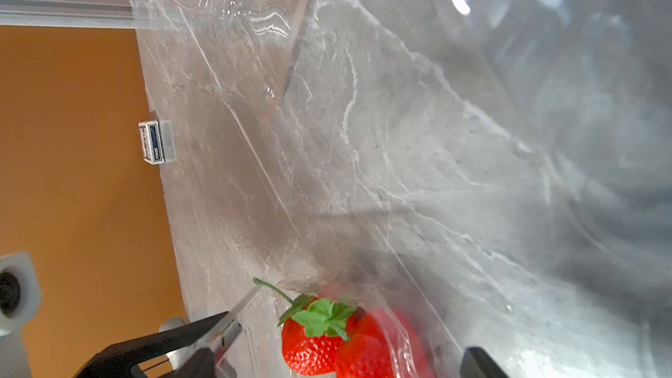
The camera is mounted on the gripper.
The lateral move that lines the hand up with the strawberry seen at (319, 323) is 10 millimetres left.
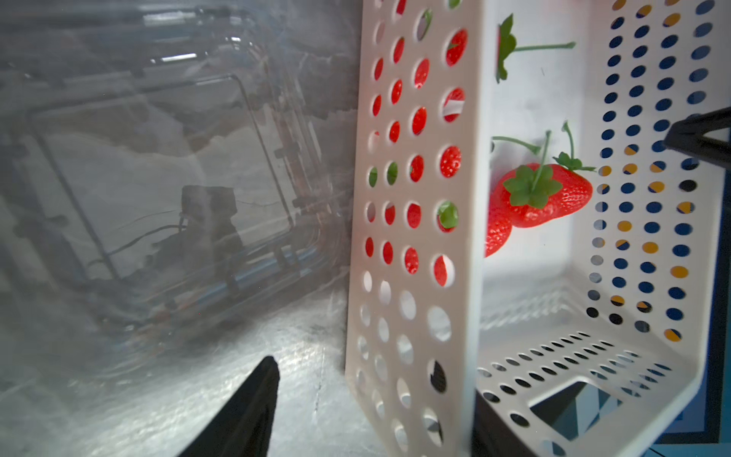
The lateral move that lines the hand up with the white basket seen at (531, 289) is 145 millimetres right.
